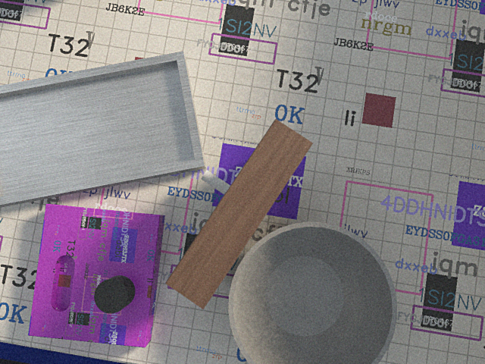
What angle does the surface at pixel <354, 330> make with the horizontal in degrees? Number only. 50
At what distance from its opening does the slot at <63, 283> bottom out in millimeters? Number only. 8
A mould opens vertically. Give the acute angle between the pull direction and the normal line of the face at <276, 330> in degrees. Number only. 39
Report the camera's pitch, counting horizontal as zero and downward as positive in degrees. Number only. 85
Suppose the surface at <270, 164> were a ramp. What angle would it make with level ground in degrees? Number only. 0
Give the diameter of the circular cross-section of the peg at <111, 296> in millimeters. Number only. 21
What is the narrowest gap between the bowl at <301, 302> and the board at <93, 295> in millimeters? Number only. 56
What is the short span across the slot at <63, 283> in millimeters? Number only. 13
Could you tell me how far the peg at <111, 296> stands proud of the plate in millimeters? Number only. 18
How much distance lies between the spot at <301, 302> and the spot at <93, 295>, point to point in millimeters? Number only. 141
